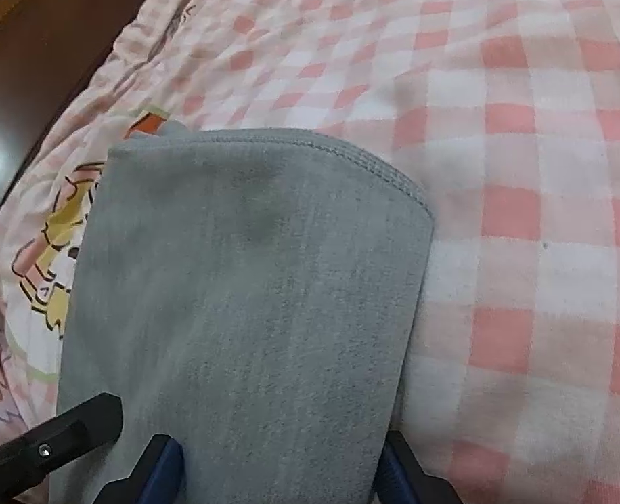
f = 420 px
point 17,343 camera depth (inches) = 11.7
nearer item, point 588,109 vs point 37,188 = point 588,109
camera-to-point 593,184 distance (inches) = 3.5
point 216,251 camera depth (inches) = 4.8
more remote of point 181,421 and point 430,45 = point 430,45
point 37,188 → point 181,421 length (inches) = 15.5
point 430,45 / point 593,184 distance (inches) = 4.2
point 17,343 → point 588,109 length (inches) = 16.2
